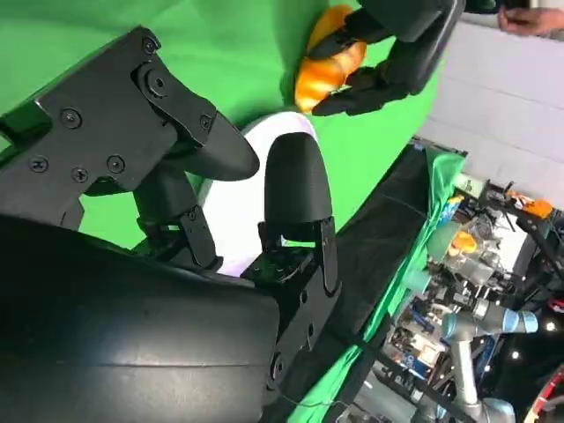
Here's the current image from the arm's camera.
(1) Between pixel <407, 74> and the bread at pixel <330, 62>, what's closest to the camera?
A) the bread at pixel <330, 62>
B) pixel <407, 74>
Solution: B
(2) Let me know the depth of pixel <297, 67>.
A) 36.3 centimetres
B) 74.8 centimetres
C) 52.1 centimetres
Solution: A
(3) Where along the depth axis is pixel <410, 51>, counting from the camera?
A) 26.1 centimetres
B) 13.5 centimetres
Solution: A
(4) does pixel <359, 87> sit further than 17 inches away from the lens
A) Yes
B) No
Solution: B
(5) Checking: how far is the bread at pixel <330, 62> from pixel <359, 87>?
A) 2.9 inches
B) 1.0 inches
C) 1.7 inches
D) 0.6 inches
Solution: C
